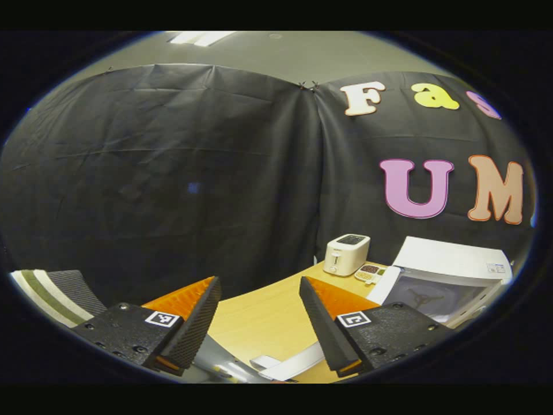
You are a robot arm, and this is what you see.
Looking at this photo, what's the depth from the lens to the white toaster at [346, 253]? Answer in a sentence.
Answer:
Its depth is about 62.6 centimetres.
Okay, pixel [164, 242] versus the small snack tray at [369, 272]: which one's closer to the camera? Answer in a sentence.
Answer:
Pixel [164, 242] is in front.
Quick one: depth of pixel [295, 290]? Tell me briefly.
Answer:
56.3 centimetres, roughly.
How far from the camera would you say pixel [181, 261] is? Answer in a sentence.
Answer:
The depth is 60.5 centimetres.
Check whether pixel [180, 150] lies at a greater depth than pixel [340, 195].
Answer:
Nope.
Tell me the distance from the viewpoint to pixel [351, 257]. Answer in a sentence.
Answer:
The camera is 62.5 centimetres from pixel [351, 257].
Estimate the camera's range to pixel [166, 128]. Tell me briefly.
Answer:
Looks like 52.1 centimetres.
